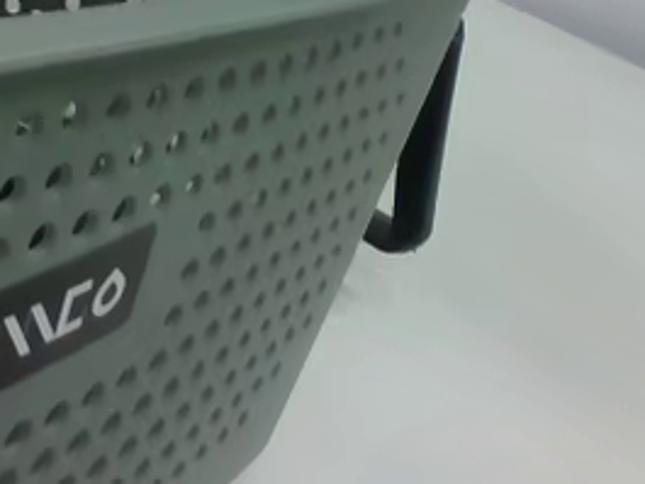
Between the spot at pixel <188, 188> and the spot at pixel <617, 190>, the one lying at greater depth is the spot at pixel <617, 190>.
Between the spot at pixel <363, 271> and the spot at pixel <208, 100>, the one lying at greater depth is the spot at pixel <363, 271>.
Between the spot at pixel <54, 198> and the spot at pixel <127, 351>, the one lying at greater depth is the spot at pixel <127, 351>.
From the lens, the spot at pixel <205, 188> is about 26 centimeters away.
